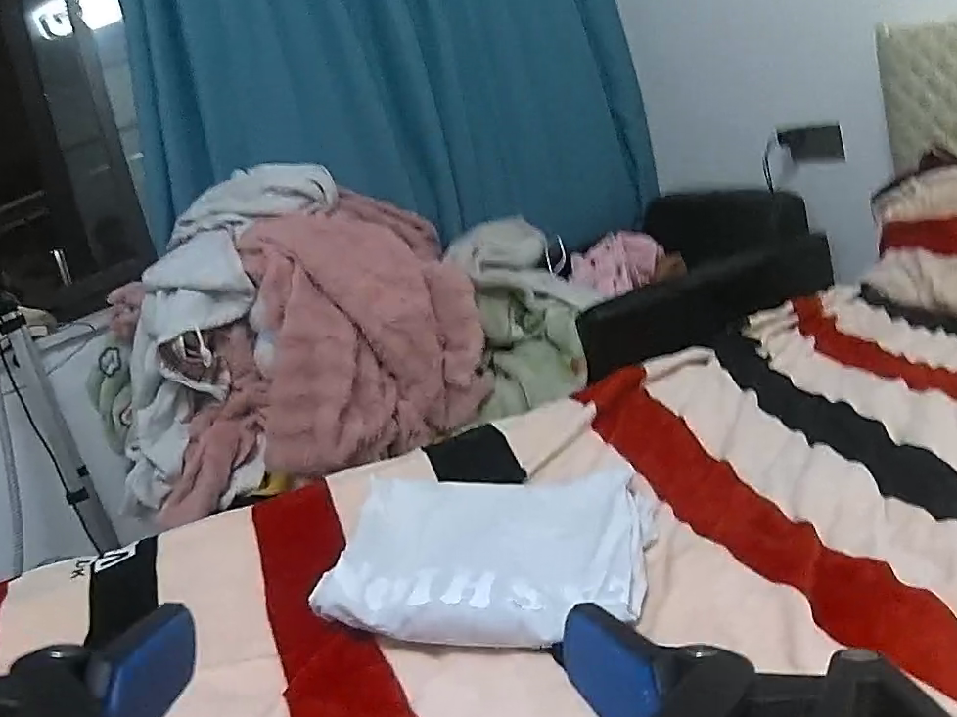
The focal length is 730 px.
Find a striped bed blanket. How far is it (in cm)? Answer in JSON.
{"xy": [908, 469], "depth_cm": 55.3}
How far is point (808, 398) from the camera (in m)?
0.722
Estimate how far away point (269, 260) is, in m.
1.292
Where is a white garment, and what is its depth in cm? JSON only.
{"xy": [425, 570], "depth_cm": 57.7}
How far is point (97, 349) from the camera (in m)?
1.670
